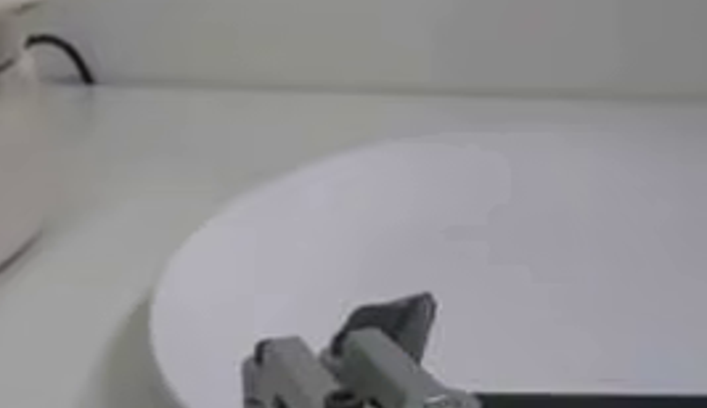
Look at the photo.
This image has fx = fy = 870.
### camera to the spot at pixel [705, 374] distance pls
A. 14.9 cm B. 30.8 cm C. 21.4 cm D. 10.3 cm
B

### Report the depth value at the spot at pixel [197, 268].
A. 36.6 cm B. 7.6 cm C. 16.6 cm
A

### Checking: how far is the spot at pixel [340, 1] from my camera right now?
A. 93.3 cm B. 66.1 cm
B

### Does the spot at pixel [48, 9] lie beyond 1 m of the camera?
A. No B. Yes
A

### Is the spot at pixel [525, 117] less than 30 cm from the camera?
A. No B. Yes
A

